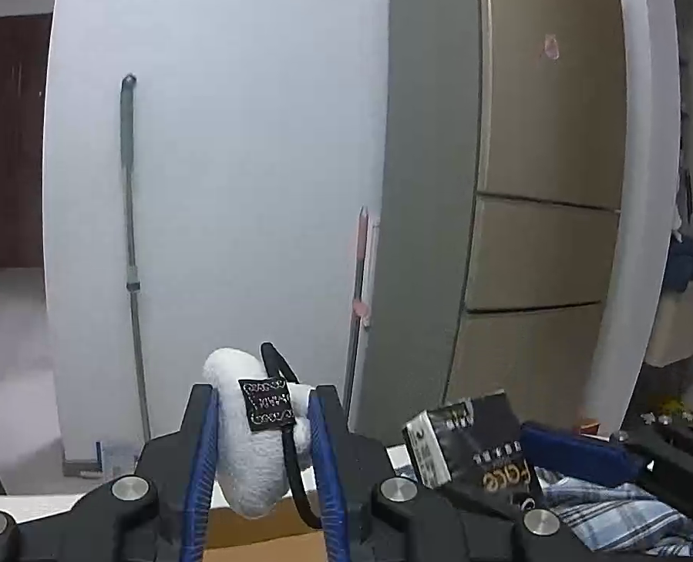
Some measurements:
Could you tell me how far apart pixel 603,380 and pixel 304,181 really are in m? 1.2 m.
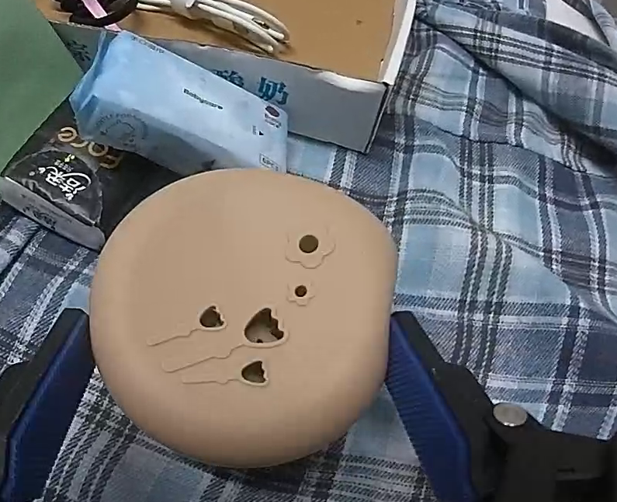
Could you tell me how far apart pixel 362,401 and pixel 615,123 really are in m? 0.2 m.
